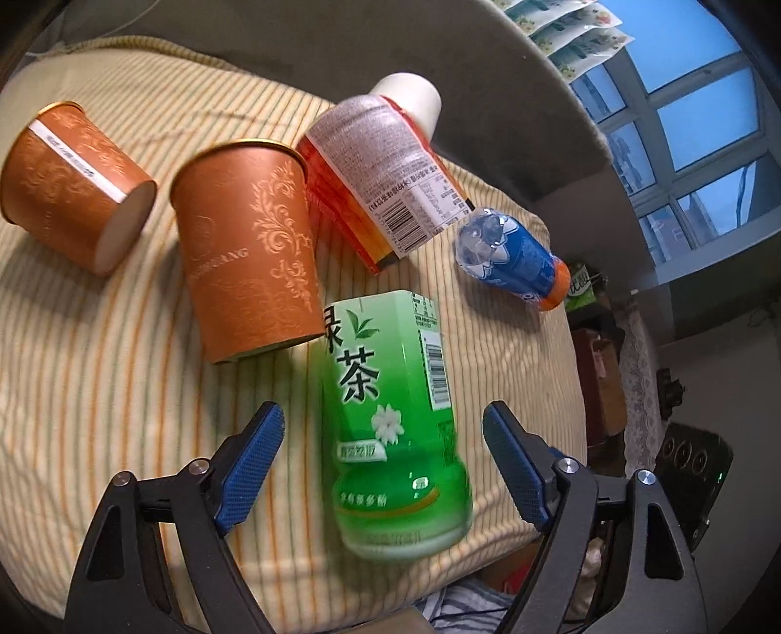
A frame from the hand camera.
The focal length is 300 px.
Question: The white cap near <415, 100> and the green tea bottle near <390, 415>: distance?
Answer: 9.3 inches.

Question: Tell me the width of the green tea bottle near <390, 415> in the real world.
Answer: 2.0 inches.

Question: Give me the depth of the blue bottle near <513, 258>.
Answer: 8.8 inches.

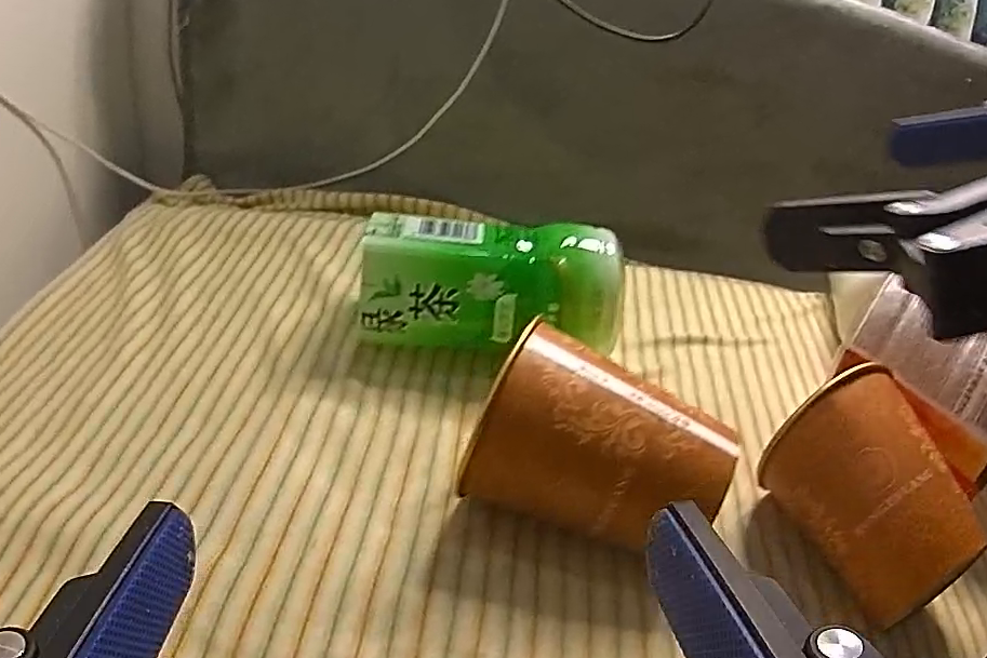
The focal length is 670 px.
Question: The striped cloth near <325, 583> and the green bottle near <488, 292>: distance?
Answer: 5.6 inches.

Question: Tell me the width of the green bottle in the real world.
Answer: 2.4 inches.

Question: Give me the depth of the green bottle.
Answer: 11.3 inches.

